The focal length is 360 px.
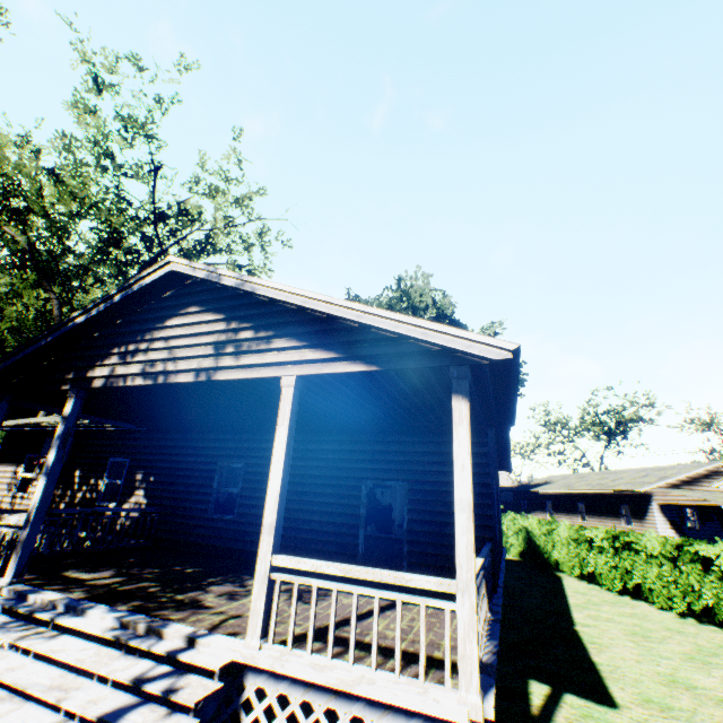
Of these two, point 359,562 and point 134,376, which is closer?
point 134,376

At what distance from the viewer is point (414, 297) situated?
4400 centimetres

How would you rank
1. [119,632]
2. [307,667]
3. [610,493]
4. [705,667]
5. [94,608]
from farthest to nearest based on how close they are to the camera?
[610,493] → [705,667] → [94,608] → [119,632] → [307,667]

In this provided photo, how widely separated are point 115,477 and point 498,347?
23.3m

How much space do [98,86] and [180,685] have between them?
72.3ft

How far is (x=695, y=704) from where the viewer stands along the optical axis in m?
5.98

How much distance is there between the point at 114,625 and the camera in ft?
16.2

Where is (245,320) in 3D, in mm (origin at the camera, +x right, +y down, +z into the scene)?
(-1997, -711, 6234)

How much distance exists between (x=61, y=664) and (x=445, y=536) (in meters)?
7.10

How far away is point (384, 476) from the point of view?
9453mm

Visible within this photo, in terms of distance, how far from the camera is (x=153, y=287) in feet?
23.1

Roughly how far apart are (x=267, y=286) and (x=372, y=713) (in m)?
5.34

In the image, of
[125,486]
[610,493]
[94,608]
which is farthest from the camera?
[610,493]

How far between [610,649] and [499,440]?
864 centimetres

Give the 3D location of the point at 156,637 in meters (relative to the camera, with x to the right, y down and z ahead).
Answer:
(-2.64, 3.55, 4.65)

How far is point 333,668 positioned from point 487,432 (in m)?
6.13

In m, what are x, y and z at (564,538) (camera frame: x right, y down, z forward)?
(9.52, 8.30, 16.97)

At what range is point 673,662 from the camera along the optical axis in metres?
7.64

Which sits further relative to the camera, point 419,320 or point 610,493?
point 610,493

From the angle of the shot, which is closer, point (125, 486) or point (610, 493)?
point (125, 486)

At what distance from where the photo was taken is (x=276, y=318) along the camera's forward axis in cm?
600

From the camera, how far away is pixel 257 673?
4.29 meters

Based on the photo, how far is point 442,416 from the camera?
7.39 meters
